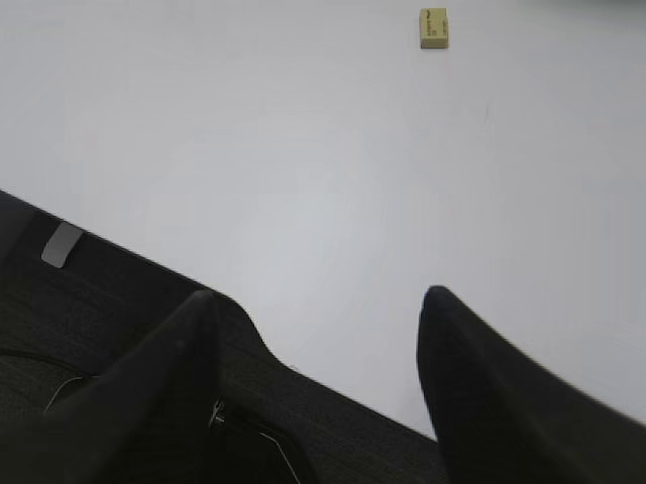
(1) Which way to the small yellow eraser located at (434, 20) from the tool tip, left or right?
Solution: Right.
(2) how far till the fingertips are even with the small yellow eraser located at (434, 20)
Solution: Close to 0.334 m.
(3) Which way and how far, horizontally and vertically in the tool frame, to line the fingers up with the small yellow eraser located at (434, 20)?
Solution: Move the gripper 0.099 m right and 0.056 m up.
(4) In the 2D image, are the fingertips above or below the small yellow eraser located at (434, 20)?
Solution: In the 2D image, the fingertips are below the small yellow eraser located at (434, 20).
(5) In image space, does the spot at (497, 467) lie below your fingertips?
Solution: Yes.
